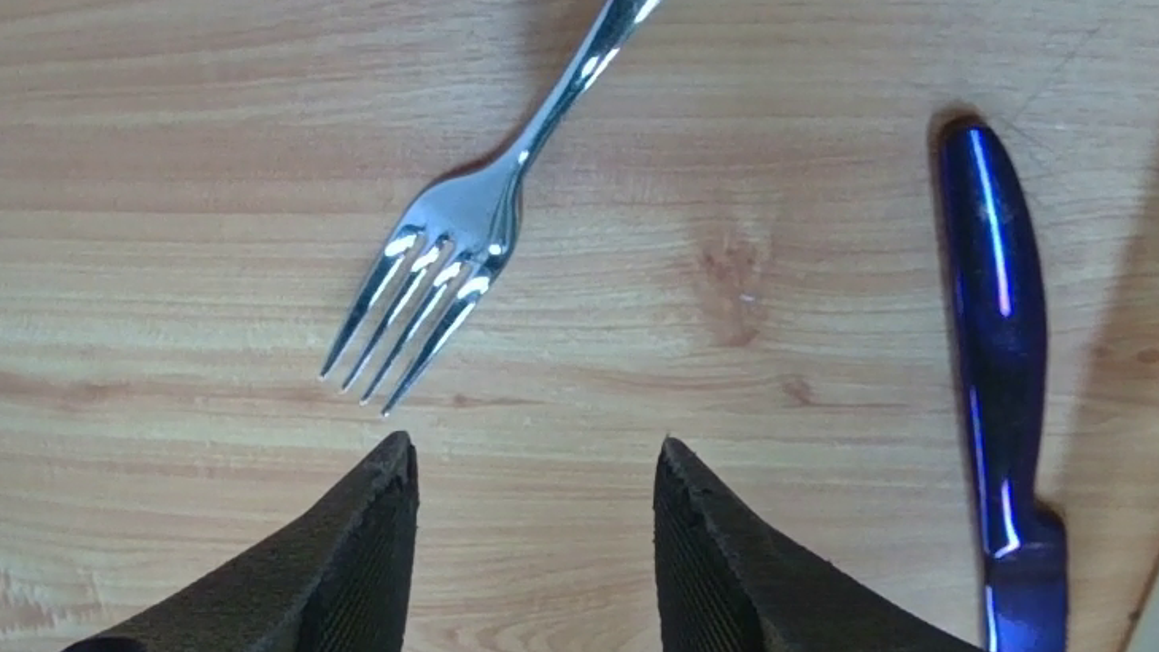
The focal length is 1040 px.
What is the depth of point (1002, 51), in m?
0.183
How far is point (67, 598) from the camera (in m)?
0.302
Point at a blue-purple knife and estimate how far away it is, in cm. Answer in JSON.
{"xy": [994, 345], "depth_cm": 20.9}
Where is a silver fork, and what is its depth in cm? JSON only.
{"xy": [558, 108], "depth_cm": 19.7}
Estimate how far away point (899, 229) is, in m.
0.204
